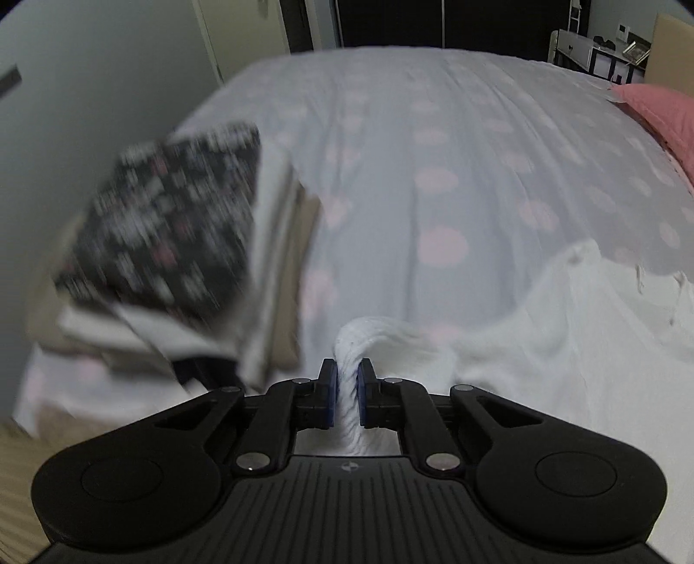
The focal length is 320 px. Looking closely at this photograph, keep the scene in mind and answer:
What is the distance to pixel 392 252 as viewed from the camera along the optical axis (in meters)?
0.405

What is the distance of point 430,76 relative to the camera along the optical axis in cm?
73.8

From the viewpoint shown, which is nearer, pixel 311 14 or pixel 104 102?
pixel 104 102

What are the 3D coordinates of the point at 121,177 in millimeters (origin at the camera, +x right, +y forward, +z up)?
(-289, 320, 146)

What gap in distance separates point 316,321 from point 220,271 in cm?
14.2

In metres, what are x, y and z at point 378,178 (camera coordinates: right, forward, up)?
(0.047, 0.489, 0.178)

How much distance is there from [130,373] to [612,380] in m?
0.593

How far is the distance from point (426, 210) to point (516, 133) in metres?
0.334

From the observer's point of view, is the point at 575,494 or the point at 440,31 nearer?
the point at 575,494

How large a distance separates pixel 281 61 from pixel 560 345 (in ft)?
4.048

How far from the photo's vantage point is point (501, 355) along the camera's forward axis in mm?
304

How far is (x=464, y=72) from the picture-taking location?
29.56 inches

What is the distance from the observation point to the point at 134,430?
0.062 metres

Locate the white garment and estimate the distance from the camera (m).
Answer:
(564, 347), 0.305 m

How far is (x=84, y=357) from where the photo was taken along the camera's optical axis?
362 mm

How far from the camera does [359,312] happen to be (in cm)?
36.2

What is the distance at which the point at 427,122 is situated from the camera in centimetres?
57.9

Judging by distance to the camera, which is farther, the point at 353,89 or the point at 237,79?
the point at 237,79
